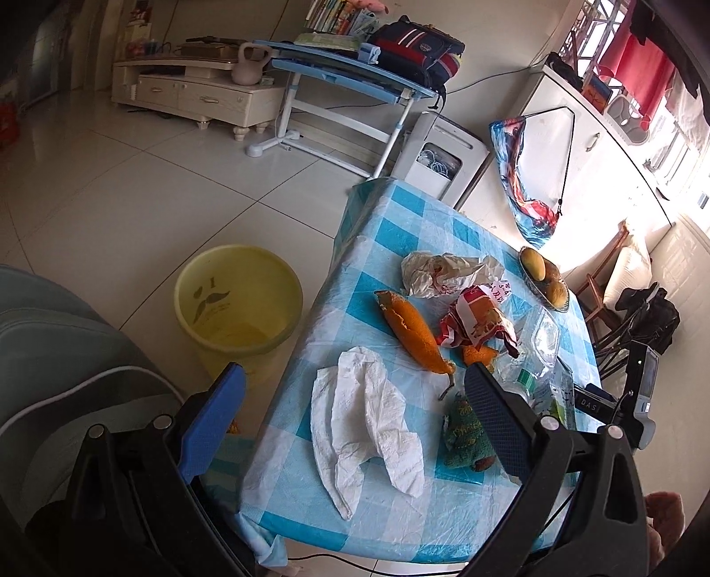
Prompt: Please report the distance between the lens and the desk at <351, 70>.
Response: 81 centimetres

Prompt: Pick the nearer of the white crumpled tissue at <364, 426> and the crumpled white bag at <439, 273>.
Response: the white crumpled tissue

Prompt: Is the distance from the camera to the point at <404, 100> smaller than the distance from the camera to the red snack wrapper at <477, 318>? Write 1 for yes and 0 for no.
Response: 0

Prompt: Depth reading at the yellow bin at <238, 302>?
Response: 57 centimetres

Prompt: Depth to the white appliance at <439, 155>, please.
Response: 115 centimetres

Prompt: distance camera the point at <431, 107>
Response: 98 centimetres

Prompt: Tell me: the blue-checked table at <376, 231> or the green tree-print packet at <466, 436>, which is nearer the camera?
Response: the green tree-print packet

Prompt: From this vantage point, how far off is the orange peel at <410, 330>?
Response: 22 centimetres

